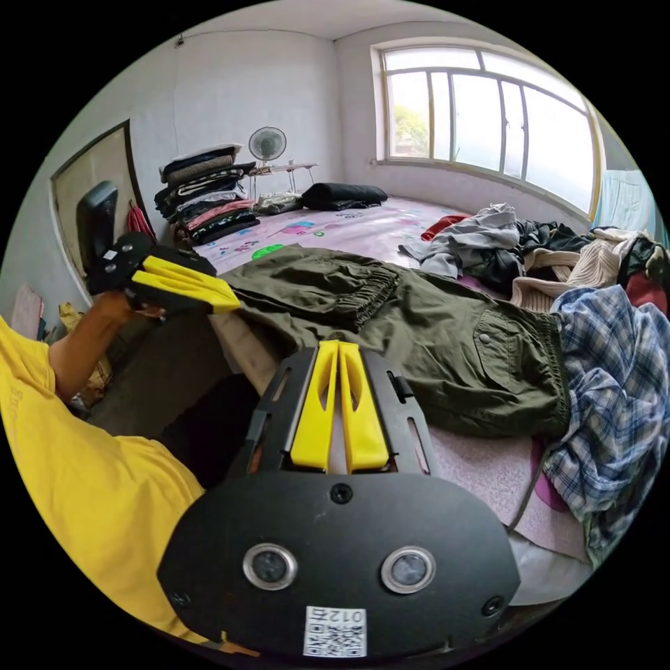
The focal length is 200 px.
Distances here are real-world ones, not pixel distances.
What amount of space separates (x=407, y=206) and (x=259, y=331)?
201.0 cm

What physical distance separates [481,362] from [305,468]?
316mm

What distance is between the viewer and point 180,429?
419 millimetres

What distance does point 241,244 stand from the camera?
850 mm

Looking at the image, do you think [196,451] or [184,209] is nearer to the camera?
[196,451]

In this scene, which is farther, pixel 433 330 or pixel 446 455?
pixel 433 330

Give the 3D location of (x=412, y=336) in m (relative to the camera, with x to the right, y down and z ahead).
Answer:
(0.134, -0.006, 0.313)

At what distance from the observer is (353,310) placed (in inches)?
12.31

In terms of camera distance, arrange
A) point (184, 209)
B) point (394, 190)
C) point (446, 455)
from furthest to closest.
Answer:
point (394, 190) → point (184, 209) → point (446, 455)

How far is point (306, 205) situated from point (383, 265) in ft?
5.10

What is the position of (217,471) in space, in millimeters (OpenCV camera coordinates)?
(-288, 326, 371)

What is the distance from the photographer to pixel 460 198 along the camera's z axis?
1.71 m

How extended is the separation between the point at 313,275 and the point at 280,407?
408 millimetres

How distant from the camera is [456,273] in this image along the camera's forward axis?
0.49 metres

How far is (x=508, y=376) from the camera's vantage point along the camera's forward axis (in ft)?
0.78

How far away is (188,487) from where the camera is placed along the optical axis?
0.25 meters

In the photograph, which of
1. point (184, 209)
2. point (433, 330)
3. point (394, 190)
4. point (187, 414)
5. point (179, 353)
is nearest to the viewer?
point (433, 330)

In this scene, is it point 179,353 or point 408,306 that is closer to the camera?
point 408,306

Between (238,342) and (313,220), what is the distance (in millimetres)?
1086

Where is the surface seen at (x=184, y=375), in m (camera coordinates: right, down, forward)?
(-1.208, 0.283, 1.308)

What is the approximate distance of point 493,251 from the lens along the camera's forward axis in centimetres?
50.4

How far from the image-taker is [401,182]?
2.10 metres

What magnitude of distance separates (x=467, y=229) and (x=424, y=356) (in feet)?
2.27
